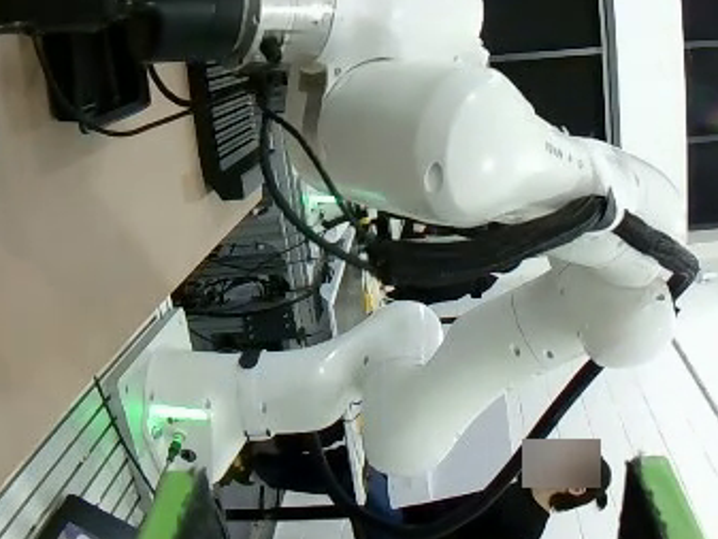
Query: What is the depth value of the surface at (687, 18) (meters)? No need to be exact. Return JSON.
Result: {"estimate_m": 5.2}
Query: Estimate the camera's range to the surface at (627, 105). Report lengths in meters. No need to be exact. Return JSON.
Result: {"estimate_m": 5.4}
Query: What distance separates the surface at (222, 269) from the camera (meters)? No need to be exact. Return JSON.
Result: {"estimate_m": 2.4}
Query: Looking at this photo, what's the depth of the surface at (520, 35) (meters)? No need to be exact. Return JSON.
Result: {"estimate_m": 5.5}
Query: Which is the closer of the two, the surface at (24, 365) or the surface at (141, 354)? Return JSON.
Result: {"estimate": "surface at (24, 365)"}
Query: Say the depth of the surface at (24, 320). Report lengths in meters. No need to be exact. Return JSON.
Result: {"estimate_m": 0.5}
